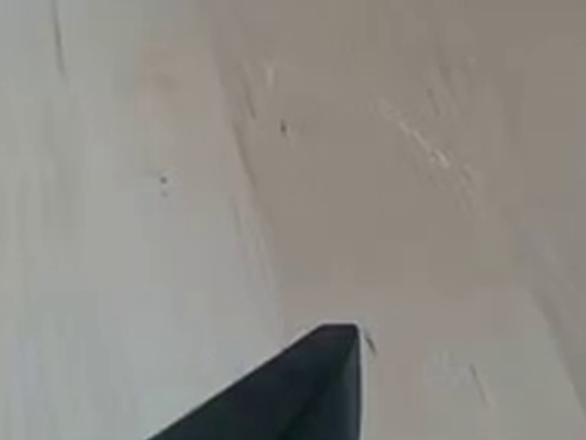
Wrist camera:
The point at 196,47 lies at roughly 20.6 cm from the camera.
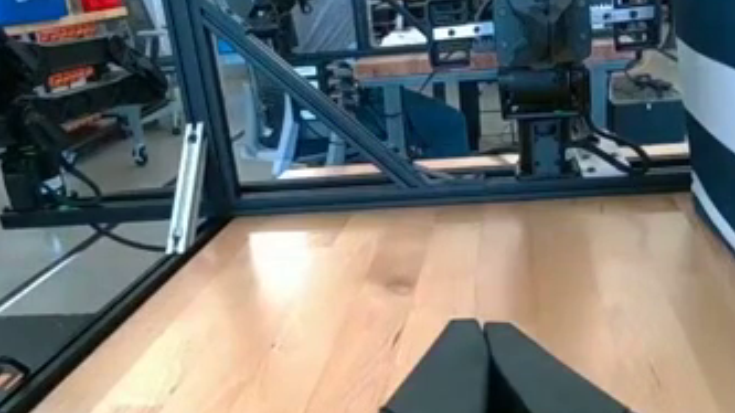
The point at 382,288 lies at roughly 59.6 cm from the camera.
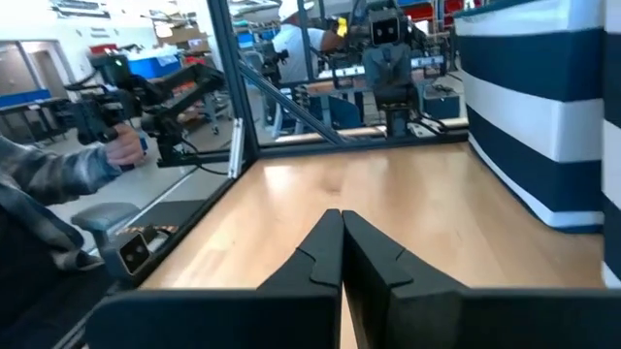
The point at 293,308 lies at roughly 3.4 cm from the camera.
